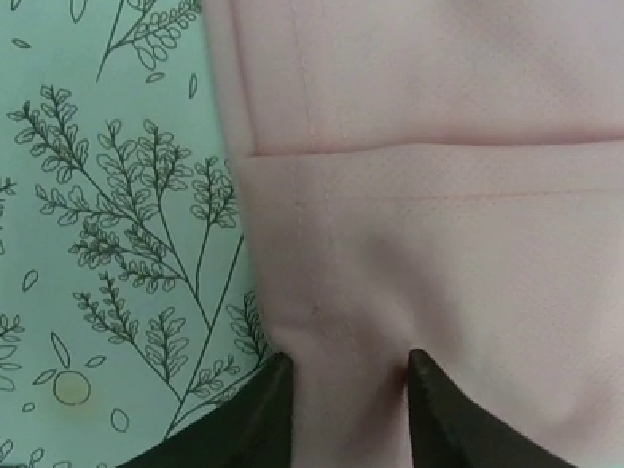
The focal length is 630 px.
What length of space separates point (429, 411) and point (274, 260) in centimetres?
5.5

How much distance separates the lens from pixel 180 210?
5.65 inches

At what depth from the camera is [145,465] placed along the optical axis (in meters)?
0.080

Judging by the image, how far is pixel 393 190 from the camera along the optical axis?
0.140 meters

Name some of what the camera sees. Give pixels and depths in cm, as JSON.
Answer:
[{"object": "pink hem", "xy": [344, 419], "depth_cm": 14.9}]

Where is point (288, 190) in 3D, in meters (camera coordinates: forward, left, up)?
(0.141, 0.005, 0.009)

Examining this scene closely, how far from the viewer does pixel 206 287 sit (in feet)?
0.483

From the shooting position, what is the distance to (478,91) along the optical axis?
0.454ft

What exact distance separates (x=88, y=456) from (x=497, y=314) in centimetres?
10.7

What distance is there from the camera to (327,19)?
135mm

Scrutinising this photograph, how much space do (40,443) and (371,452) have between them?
3.23 inches

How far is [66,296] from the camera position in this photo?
0.484 ft

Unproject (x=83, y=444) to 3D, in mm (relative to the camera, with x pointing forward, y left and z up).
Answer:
(155, 57, -53)

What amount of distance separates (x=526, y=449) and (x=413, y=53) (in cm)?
8.8

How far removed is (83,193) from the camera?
0.143 meters
